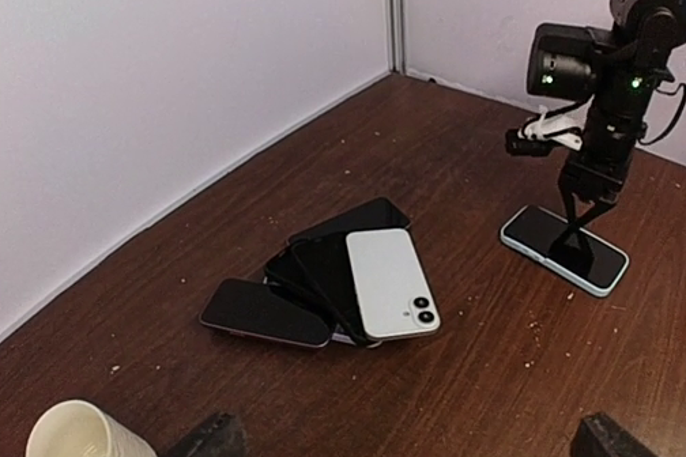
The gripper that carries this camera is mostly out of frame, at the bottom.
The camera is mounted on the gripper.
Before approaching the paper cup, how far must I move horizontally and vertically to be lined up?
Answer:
I'd say 29.1cm to the left and 23.8cm down.
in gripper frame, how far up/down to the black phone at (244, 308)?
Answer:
It's 19.6cm down.
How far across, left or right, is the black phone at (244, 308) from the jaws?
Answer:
Approximately 17.3cm to the left.
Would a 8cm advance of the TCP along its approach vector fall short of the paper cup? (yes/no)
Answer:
yes
